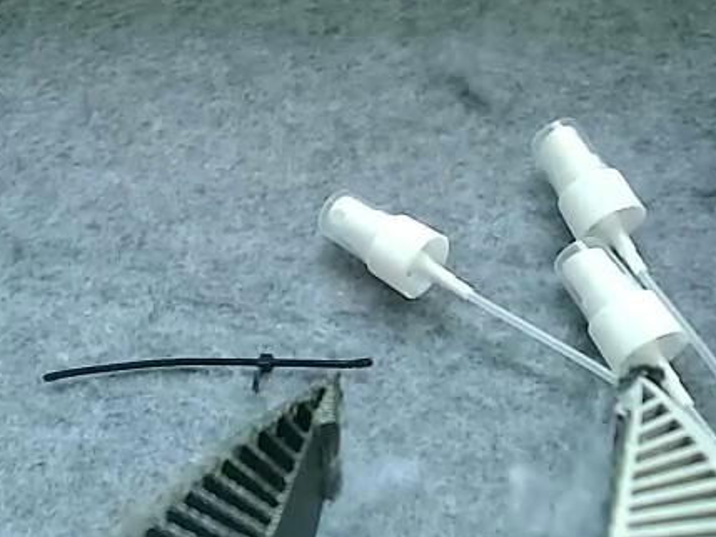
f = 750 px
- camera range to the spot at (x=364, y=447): 9 inches.
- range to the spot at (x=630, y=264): 9 inches.
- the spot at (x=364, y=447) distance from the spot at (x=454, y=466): 1 inch.
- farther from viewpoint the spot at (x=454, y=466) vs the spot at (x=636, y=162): The spot at (x=636, y=162).
